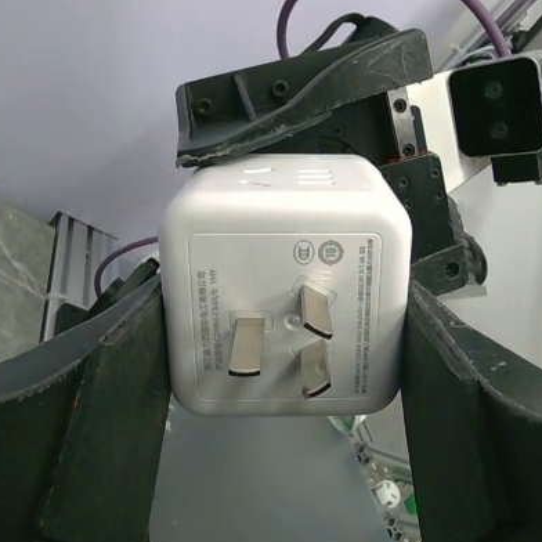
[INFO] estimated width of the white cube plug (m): 0.054
